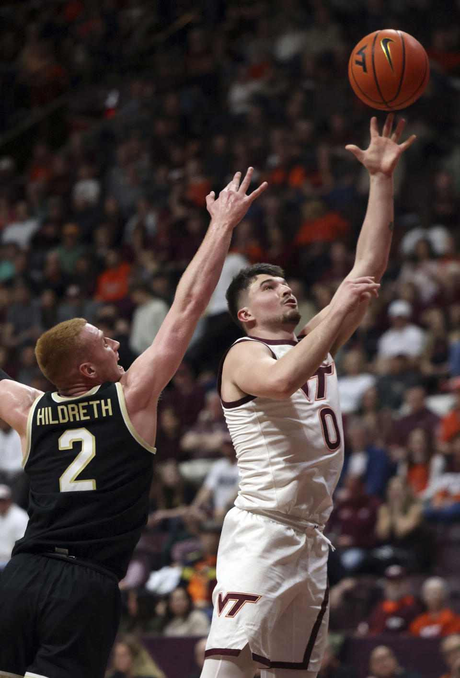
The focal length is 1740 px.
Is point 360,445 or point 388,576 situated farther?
point 360,445

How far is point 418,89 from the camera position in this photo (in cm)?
1012

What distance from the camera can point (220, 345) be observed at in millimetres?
24328

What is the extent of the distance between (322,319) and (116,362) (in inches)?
46.4

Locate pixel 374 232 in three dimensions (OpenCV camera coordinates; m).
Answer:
(0.79, -0.58, 9.48)

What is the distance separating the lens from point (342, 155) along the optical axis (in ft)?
84.4

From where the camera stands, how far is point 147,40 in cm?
3428

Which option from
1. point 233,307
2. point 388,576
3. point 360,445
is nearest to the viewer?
point 233,307

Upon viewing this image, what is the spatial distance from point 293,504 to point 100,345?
123 centimetres

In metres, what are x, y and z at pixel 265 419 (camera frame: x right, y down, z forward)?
(0.17, 0.39, 8.32)

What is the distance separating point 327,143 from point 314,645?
1834 cm

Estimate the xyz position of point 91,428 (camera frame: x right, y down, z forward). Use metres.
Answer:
(-0.57, 0.37, 7.18)

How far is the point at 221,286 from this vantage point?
24.7 meters

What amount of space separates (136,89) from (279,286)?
24.4m

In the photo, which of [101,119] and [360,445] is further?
[101,119]

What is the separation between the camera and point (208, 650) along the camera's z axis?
25.6ft

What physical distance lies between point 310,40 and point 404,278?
7.30 meters

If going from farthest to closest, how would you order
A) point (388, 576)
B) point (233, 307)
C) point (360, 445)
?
1. point (360, 445)
2. point (388, 576)
3. point (233, 307)

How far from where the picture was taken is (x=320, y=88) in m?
27.1

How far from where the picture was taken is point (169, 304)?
80.5ft

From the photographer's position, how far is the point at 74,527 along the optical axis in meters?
6.93

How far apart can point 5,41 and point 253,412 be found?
30.9m

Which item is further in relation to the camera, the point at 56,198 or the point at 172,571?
the point at 56,198
